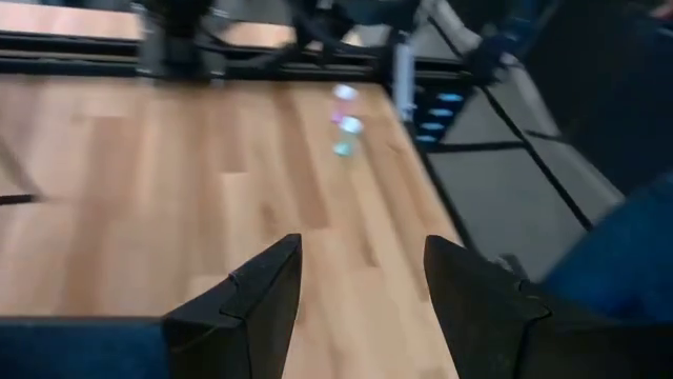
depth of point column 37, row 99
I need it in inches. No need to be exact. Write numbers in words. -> Eighteen inches
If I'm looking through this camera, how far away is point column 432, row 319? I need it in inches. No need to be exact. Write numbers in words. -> Sixteen inches
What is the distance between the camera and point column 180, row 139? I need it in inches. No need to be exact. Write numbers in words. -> Nineteen inches
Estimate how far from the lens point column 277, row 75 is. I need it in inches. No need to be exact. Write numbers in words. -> Twenty-four inches
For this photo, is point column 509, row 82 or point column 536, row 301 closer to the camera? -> Point column 536, row 301
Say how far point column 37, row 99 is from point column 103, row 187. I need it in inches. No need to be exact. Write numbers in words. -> Seven inches
